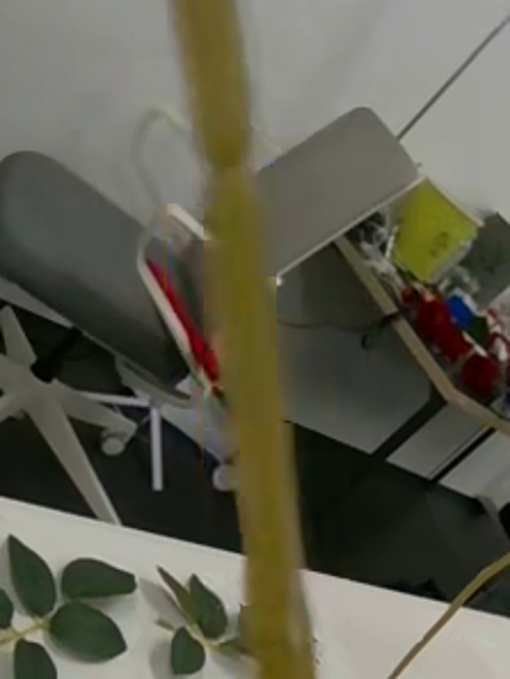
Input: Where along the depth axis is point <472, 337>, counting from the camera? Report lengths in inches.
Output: The distance from the camera to point <472, 337> is 89.5 inches.
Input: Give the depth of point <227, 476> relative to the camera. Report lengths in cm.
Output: Looking through the camera, point <227, 476> is about 248.6 centimetres away.
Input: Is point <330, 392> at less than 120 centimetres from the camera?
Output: No.
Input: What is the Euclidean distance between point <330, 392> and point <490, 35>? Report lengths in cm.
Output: In the real scene, point <330, 392> and point <490, 35> are separated by 120.8 centimetres, point to point.
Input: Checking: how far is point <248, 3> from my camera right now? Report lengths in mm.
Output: The depth of point <248, 3> is 2040 millimetres.
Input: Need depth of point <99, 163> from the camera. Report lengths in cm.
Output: In this image, the depth of point <99, 163> is roughly 215.0 centimetres.
